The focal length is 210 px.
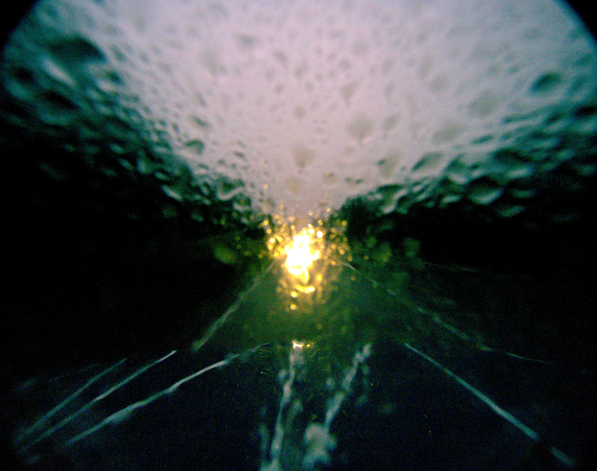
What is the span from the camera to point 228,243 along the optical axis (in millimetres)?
17869

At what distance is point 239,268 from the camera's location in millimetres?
10614

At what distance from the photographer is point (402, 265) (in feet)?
34.6

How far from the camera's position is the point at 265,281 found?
779cm

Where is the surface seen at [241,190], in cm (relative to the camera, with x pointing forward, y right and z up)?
(3690, -1021, 824)

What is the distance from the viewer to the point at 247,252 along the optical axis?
16.3 metres

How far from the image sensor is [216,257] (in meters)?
11.7

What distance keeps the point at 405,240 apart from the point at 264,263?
23.3 m

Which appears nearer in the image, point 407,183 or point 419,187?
point 419,187

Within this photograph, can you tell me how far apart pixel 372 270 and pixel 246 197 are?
33689mm

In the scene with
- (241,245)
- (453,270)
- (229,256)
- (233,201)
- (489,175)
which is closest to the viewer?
(453,270)

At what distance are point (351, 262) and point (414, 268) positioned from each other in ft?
11.4

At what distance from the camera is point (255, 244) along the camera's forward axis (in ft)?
76.1

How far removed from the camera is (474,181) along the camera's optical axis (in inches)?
756

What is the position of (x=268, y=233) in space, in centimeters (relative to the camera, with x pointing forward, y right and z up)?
(4519, -675, 97)

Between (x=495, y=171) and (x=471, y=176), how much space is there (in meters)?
2.20

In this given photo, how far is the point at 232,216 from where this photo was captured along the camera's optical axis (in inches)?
1740

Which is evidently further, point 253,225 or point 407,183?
point 407,183

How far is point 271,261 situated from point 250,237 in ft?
49.1

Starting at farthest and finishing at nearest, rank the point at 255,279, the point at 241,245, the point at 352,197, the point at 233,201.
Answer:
the point at 352,197, the point at 233,201, the point at 241,245, the point at 255,279

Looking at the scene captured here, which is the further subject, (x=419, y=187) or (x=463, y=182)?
(x=419, y=187)

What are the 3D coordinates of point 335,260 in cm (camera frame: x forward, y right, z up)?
(1355, 228, -145)

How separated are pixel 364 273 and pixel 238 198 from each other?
33532 millimetres
